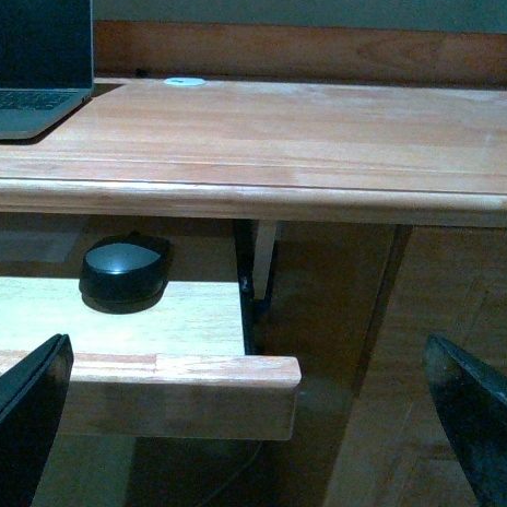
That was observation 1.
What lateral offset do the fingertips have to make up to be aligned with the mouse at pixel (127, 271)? Left: 60 mm.
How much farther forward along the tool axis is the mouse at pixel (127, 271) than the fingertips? 173 mm.
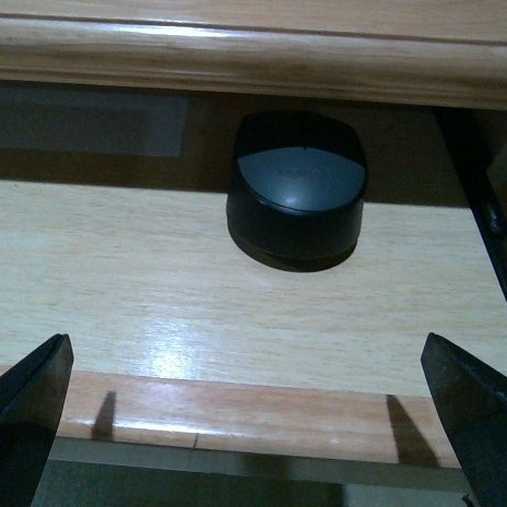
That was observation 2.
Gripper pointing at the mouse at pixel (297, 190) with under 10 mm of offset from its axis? No.
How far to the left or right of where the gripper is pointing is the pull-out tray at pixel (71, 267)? Left: 65 mm.
